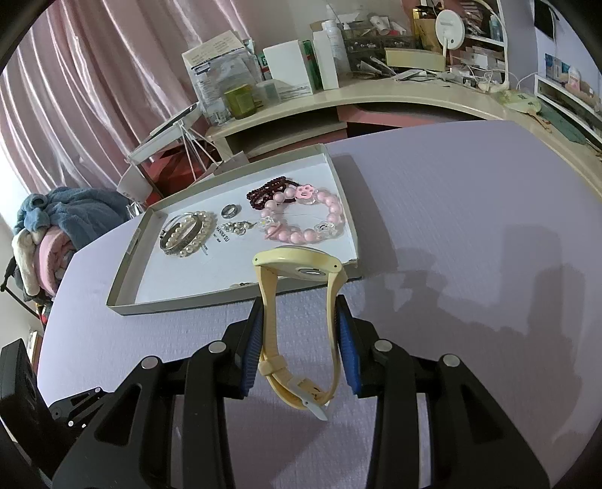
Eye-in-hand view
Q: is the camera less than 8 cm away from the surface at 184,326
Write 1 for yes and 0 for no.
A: 0
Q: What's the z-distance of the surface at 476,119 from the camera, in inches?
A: 14.8 in
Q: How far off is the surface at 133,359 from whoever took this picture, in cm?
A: 18.3 cm
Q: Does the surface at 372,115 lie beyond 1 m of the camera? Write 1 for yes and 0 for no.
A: 0
